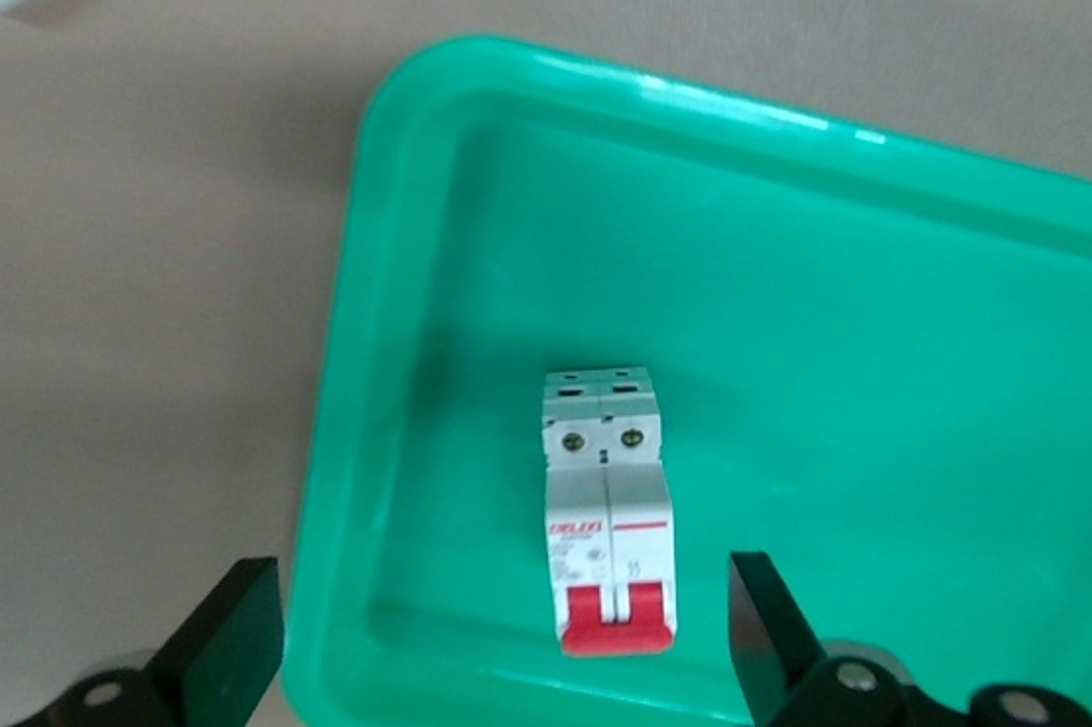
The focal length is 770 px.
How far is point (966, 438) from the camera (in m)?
0.27
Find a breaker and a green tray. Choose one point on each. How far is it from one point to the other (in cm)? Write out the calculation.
Breaker: at (608, 536), depth: about 21.3 cm
Green tray: at (943, 406), depth: about 26.8 cm
Offset across the image: about 12.5 cm
Depth offset = 26.8 - 21.3 = 5.5 cm
Straight-line distance = sqrt(offset across the image^2 + depth offset^2) = sqrt(12.5^2 + 5.5^2) = 13.7 cm
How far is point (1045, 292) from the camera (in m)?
0.25
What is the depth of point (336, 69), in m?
0.24
